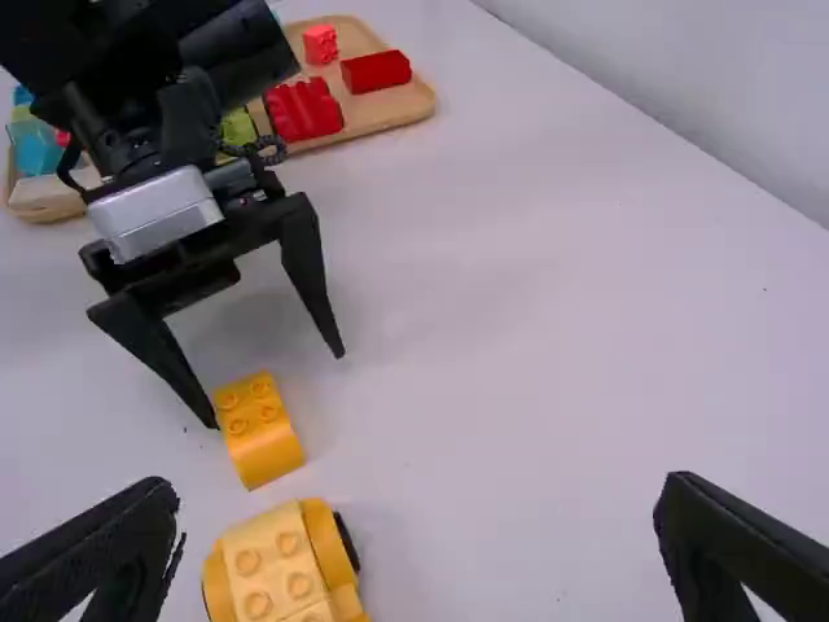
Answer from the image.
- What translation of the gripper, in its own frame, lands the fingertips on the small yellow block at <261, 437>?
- left: 3.0 inches, down: 3.5 inches, forward: 5.0 inches
